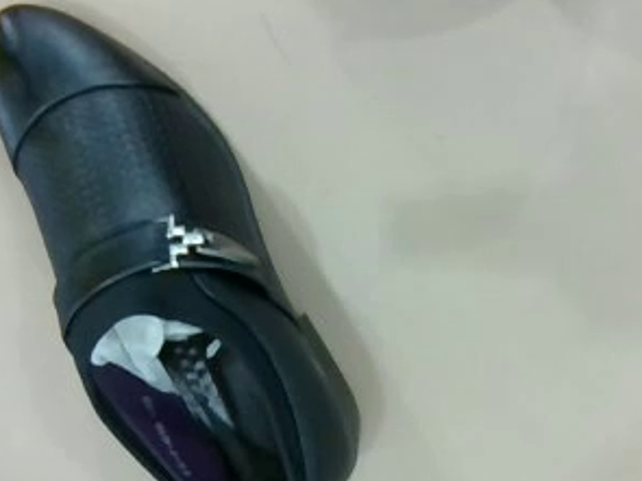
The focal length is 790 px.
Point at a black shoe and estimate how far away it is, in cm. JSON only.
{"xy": [220, 388], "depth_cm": 30.9}
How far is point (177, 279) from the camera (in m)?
0.29
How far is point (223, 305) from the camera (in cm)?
29.4
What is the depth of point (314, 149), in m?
0.35
